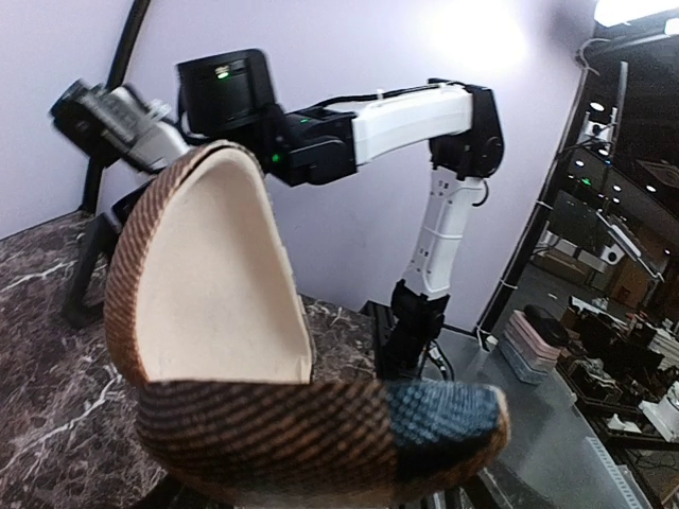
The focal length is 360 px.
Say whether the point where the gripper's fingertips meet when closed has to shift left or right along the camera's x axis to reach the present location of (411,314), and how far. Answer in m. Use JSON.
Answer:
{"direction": "right", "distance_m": 0.123}

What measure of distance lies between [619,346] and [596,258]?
9.025ft

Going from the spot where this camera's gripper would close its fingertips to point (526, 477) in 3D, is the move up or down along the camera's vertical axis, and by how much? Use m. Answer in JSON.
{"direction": "down", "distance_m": 0.269}

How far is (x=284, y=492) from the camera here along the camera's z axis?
0.134 feet

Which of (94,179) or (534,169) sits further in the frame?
(94,179)

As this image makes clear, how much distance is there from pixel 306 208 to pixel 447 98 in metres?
0.449

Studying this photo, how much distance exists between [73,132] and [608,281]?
6.766 metres

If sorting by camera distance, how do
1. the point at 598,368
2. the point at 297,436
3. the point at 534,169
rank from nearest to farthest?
the point at 297,436, the point at 534,169, the point at 598,368

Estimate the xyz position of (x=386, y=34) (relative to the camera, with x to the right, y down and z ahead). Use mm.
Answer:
(114, -447, 638)

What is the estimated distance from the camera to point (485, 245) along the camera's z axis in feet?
2.505

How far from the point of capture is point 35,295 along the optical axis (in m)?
0.404

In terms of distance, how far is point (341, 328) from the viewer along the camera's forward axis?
0.660 metres

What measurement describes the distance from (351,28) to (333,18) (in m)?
0.043

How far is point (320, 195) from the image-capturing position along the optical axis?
75.8 cm

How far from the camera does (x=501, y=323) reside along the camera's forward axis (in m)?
0.814

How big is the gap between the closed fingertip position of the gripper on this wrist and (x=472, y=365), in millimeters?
688

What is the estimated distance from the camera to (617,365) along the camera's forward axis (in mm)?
2503

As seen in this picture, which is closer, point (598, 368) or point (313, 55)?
point (313, 55)

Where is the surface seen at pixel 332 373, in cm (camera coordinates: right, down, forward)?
(0.3, 17.5, 52.4)

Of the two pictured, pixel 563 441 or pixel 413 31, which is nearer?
pixel 563 441

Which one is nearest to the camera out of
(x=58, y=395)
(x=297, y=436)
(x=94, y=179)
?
(x=297, y=436)

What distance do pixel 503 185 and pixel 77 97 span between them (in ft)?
2.509

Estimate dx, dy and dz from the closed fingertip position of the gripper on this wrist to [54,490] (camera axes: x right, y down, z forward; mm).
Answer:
(-236, 145, 108)

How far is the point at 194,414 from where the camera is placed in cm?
4.1

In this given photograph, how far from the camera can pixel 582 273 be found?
17.035 ft

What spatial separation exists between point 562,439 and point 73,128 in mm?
792

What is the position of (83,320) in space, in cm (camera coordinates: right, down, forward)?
(-14.5, 3.8, 17.8)
